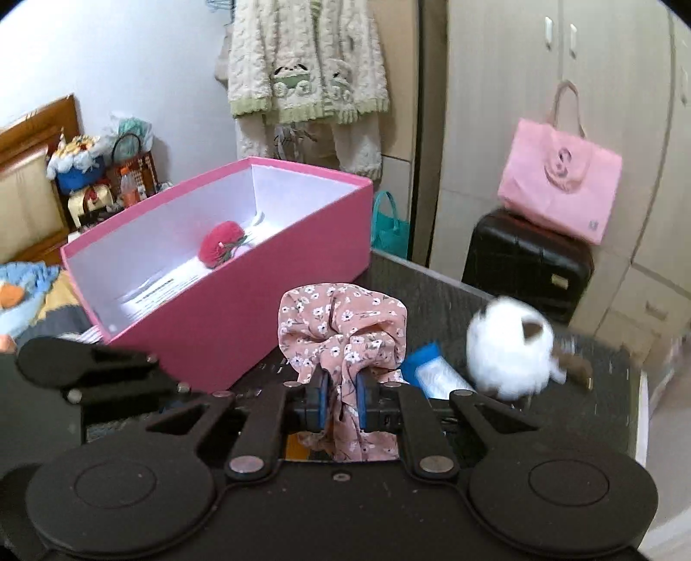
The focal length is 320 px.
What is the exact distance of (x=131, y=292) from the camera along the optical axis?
13.12 inches

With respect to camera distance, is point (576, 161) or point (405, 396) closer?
point (405, 396)

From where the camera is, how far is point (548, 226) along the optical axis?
0.71m

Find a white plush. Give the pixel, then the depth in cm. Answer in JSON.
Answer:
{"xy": [510, 354], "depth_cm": 20.9}

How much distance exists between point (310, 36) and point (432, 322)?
0.95 m

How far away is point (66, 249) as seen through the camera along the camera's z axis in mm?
240

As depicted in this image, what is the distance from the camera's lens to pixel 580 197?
612 millimetres

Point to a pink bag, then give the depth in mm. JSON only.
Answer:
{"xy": [562, 177], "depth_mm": 635}

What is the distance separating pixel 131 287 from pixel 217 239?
0.12 meters

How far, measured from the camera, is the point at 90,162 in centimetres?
81.3

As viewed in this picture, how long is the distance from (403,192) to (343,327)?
1219 millimetres

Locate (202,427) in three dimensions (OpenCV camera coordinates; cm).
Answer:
(-3.4, 3.1, 7.0)

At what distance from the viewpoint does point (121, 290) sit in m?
0.32

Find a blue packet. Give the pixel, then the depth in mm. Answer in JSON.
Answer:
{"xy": [428, 367], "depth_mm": 247}

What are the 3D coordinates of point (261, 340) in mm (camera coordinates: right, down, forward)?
(-67, 33, 267)

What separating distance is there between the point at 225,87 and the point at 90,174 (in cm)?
75.0

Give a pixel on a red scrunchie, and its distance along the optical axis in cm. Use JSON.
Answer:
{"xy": [220, 248], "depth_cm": 36.4}

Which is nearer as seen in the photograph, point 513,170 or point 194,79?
point 513,170

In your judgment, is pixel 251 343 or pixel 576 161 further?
pixel 576 161

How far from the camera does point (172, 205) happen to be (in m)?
0.34

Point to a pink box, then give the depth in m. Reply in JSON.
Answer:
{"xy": [277, 276], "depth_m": 0.251}

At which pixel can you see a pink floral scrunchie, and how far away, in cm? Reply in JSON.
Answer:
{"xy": [341, 324], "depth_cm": 15.2}

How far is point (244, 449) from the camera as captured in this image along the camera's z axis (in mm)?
63
